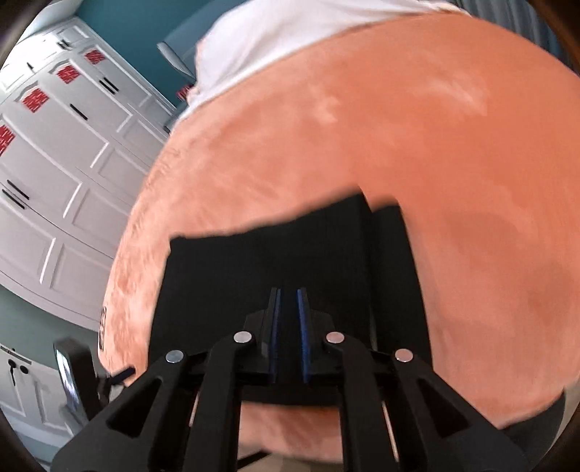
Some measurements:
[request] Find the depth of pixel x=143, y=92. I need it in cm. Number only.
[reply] 137.9
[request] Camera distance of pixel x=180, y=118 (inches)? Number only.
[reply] 41.5
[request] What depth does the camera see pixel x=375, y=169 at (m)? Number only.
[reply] 0.250
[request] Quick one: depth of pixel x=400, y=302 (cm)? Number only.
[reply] 15.1
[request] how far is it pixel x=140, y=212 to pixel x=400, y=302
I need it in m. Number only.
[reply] 0.787
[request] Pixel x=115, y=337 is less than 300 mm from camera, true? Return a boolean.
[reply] false
